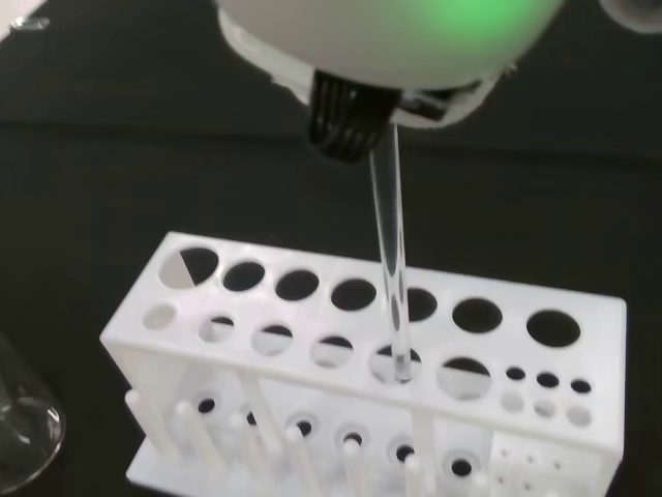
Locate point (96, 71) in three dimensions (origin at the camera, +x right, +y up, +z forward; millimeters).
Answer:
(-243, 182, 653)

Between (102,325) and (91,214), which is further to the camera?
(91,214)

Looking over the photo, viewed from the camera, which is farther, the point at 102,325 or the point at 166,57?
the point at 166,57

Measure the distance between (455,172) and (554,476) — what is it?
0.813ft

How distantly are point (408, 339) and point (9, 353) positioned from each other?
20.9 centimetres

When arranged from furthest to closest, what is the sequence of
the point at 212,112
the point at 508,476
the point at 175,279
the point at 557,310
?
the point at 212,112 > the point at 175,279 > the point at 508,476 > the point at 557,310

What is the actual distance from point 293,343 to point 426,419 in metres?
0.066

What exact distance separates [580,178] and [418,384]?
0.886 ft

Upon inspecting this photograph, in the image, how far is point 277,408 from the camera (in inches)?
13.97

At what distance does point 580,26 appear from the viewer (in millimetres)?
596

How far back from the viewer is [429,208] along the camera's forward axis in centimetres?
45.7

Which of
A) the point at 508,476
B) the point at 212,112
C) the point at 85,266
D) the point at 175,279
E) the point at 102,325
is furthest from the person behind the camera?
the point at 212,112

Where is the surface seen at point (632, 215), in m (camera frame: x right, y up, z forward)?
(0.201, 0.023, 0.429)

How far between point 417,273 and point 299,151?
252mm

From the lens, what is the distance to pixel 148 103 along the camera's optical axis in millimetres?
600

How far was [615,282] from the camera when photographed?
39.4 cm

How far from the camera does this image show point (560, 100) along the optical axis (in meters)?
0.524

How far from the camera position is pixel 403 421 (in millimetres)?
340

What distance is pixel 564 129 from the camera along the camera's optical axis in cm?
49.8

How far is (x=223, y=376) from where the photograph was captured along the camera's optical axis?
14.71 inches

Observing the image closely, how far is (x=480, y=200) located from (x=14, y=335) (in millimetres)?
332

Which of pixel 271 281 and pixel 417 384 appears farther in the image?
pixel 271 281

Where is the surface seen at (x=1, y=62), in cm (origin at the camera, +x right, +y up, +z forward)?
(-36.2, 20.4, 69.4)
